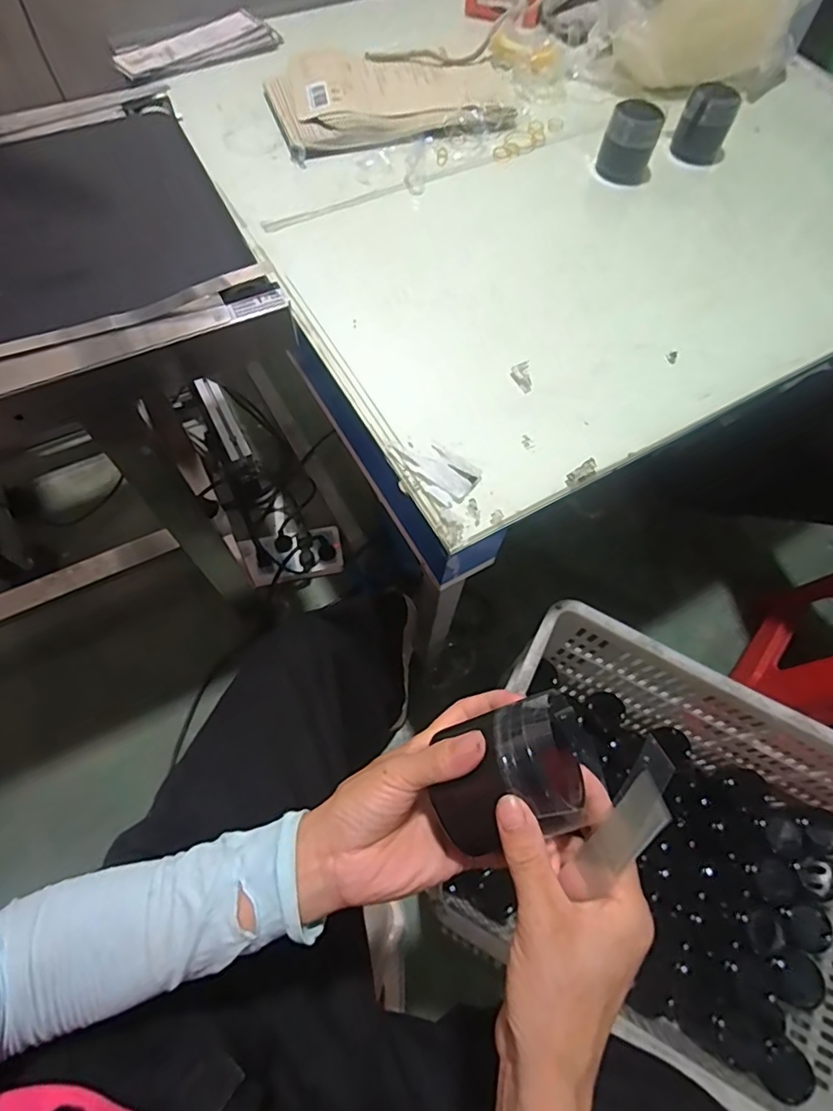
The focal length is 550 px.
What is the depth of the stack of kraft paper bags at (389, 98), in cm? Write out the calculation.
Edge pixels: (270, 111), (505, 76)
Physical size ≈ 34.2 cm
Size in the image = sqrt((505 - 270)^2 + (111 - 76)^2) = 238 px
Distance from the camera = focal length * physical size / size in the image = 550 * 34.2 / 238 = 79.0 cm
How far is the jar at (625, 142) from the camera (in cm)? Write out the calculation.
Edge pixels: (642, 99), (617, 185)
Physical size ≈ 12.1 cm
Size in the image = sqrt((642 - 617)^2 + (185 - 99)^2) = 90 px
Distance from the camera = focal length * physical size / size in the image = 550 * 12.1 / 90 = 73.9 cm
